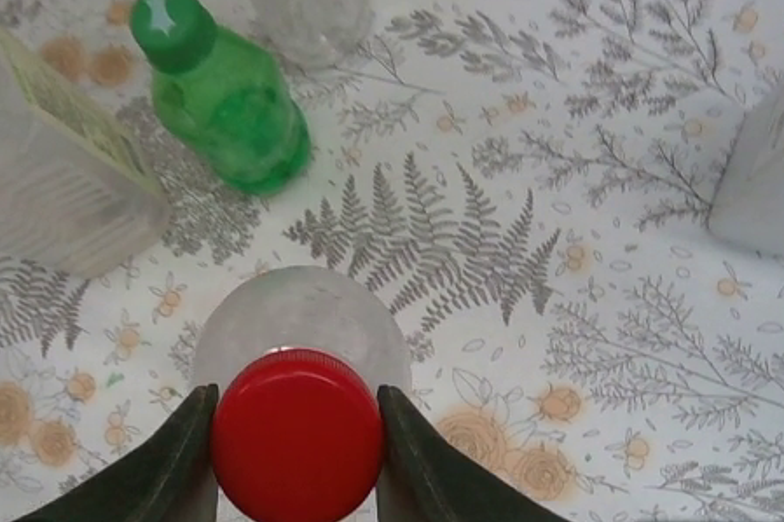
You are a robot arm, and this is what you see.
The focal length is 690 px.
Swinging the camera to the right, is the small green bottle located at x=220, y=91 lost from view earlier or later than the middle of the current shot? earlier
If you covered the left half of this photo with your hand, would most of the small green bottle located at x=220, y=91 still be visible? no
